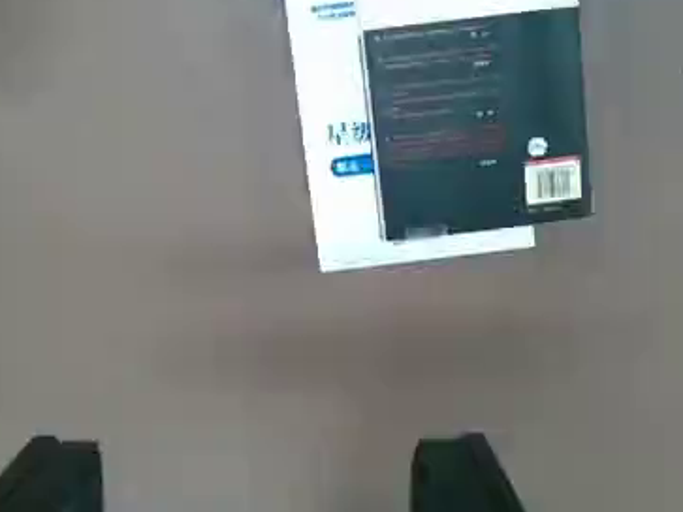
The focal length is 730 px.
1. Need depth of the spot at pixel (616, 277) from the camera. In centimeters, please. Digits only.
63.4
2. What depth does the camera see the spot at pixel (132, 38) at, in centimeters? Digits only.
58.7
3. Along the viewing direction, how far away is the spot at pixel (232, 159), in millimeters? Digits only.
610
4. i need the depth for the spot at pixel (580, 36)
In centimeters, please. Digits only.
55.6
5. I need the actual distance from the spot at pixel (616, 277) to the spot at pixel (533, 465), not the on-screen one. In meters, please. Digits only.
0.186
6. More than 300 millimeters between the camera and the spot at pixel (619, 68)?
yes
